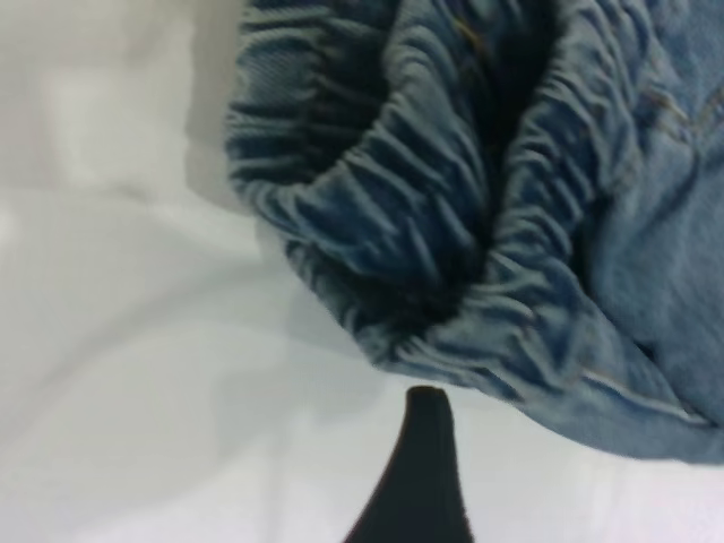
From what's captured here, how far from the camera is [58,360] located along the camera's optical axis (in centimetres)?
13.1

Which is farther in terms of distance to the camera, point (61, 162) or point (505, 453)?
point (505, 453)

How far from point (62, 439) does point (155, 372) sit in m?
0.020

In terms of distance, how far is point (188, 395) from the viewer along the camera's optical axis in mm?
143

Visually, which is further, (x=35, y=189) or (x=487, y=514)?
(x=487, y=514)

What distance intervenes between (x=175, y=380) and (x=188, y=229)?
3.1 cm

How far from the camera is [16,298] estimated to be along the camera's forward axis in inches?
4.94

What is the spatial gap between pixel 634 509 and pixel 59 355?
180mm

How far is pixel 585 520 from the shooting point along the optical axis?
0.696 ft

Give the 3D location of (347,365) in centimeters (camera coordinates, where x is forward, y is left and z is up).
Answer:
(16.3, 0.5, -2.0)

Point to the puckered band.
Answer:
(453, 226)

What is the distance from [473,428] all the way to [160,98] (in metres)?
0.113

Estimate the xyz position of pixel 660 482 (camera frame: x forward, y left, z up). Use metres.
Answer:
(0.229, -0.095, -0.066)

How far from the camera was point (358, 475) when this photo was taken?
0.547 feet

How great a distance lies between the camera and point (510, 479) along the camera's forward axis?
0.194m

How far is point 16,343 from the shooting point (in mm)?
126

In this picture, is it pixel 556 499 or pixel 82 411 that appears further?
pixel 556 499

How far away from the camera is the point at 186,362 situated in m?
0.142
